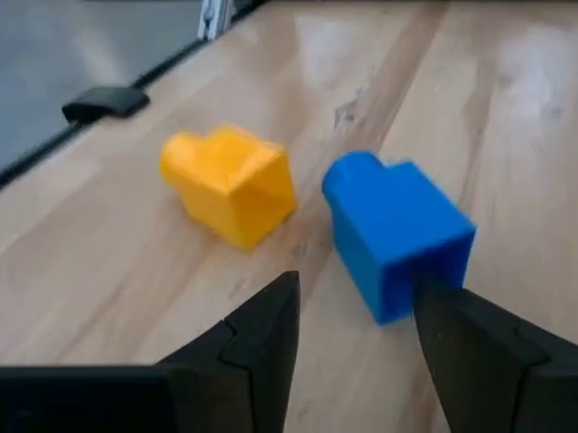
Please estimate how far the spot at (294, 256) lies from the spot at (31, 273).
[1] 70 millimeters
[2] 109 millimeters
[2]
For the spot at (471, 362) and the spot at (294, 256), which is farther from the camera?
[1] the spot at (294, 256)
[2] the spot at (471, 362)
[1]
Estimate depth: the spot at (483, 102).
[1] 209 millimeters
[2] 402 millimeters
[1]
